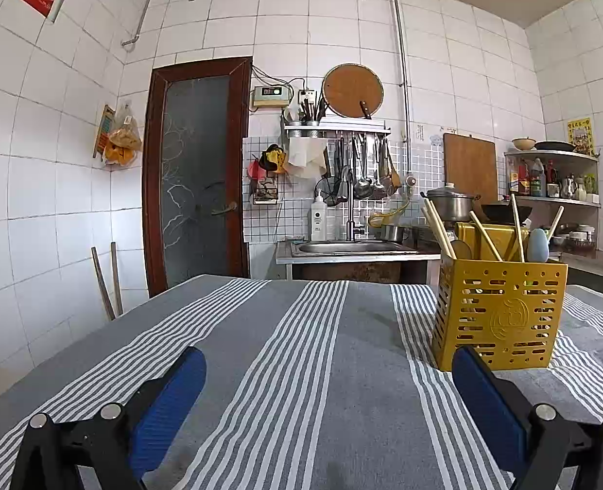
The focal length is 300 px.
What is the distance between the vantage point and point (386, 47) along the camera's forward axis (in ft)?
5.193

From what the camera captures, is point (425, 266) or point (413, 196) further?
point (413, 196)

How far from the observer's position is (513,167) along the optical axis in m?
1.682

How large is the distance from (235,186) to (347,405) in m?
1.522

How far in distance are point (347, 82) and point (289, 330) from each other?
1617 millimetres

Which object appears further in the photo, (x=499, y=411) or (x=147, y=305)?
(x=147, y=305)

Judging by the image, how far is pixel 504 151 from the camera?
1.707m

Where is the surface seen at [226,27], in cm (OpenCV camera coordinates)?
(-50.7, -139.6, 150.7)

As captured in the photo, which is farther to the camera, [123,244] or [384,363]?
[123,244]

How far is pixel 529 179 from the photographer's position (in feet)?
5.252

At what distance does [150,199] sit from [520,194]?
2388 mm

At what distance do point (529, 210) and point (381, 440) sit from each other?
168.2cm

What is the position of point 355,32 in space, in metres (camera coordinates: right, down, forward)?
(0.314, -1.381, 1.561)

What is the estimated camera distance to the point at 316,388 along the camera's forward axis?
0.269 meters

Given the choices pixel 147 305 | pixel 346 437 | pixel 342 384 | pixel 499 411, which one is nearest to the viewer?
pixel 499 411

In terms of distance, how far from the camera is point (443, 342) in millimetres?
289

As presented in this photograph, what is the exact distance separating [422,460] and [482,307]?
0.177 metres

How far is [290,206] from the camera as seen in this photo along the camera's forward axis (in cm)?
165.8

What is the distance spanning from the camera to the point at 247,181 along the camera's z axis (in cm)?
162.6

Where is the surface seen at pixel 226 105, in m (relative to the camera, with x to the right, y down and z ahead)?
(-0.446, -0.812, 1.580)

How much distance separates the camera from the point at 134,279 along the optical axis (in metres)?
1.639

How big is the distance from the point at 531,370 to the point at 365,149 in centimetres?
151.5

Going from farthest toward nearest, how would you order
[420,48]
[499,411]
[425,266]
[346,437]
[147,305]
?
[420,48]
[425,266]
[147,305]
[346,437]
[499,411]
